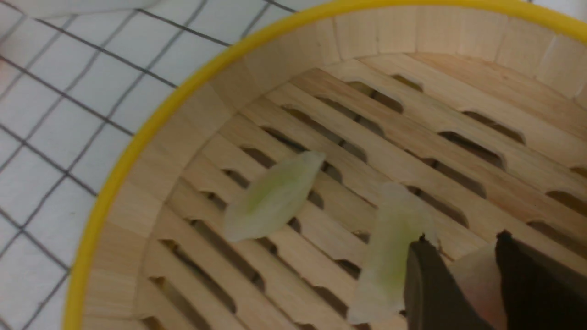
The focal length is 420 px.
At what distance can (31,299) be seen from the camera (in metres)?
0.23

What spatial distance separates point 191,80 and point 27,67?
218mm

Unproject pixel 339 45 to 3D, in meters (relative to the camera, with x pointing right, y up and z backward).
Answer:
(0.017, 0.058, -0.188)

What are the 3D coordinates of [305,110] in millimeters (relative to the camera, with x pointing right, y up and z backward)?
(2, 29, -195)

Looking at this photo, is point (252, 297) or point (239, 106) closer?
point (252, 297)

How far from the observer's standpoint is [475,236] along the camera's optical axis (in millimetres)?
158

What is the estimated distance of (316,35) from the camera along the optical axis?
181 mm

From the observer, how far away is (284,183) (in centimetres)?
17.2

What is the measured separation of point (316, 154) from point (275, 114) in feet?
0.11

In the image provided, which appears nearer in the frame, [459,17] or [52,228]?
[459,17]

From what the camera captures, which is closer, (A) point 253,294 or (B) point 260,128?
(A) point 253,294

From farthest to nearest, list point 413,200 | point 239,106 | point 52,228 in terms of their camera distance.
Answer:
point 52,228 → point 239,106 → point 413,200

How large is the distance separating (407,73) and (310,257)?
9.3cm

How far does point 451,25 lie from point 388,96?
39mm

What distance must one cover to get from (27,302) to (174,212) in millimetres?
117

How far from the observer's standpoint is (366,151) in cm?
18.1

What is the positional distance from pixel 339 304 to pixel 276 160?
0.07 metres

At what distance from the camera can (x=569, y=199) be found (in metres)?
0.16

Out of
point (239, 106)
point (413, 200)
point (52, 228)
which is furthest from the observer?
point (52, 228)

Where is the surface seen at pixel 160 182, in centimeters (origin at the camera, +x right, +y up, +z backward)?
(-6.2, -0.4, -18.2)

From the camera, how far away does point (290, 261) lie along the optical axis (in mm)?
171

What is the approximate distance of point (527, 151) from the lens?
0.17 m

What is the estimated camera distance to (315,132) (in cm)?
19.1
